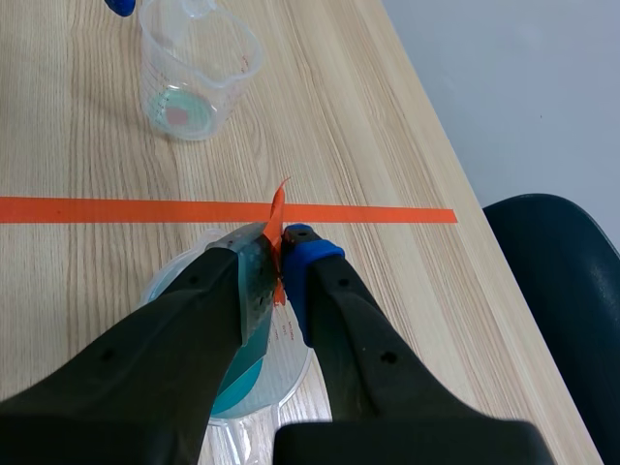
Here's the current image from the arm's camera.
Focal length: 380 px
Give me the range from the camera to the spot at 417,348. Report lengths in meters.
0.356 meters, roughly.

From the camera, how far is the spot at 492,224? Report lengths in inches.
It's 21.2 inches away.

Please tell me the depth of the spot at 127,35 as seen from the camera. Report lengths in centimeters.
I'd estimate 36.8 centimeters.

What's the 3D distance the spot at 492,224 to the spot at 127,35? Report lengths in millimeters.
I'd say 503 millimeters.

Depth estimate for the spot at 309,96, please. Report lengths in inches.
I'd estimate 18.0 inches.

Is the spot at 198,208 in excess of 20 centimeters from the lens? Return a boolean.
true

